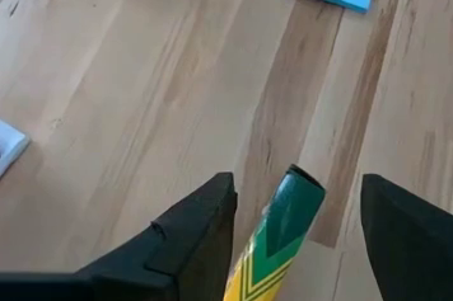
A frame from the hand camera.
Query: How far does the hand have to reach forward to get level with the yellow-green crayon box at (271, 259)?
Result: Roughly 9.4 centimetres.
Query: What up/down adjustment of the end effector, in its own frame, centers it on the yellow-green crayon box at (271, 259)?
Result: 9.5 centimetres down.
